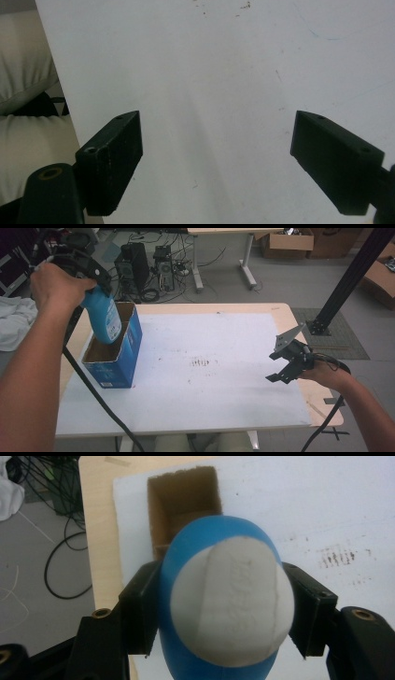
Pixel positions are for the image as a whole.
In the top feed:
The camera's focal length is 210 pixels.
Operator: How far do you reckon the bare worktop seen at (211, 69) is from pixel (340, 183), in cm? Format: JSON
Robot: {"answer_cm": 18.9}
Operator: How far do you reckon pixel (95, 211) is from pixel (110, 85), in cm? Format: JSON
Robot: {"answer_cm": 18.8}
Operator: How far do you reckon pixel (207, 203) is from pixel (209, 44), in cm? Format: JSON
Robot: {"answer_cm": 17.9}
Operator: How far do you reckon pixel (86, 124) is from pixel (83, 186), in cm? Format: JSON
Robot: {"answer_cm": 18.0}
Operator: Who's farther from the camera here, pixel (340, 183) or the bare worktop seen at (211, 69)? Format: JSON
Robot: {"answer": "bare worktop seen at (211, 69)"}
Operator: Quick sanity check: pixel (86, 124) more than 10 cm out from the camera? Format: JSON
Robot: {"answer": true}
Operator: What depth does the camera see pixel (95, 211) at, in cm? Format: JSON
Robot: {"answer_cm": 7.1}
